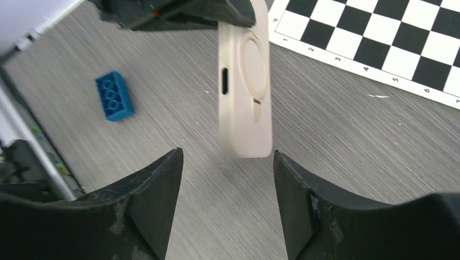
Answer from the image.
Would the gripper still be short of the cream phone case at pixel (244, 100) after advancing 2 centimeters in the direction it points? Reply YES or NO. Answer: YES
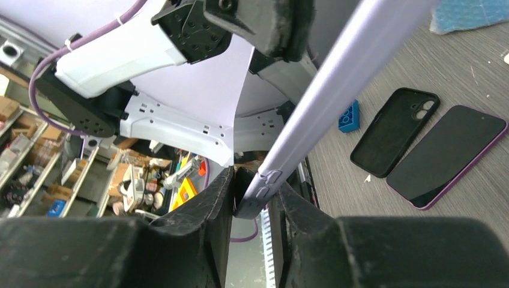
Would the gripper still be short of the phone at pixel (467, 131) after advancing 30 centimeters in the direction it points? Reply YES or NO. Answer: NO
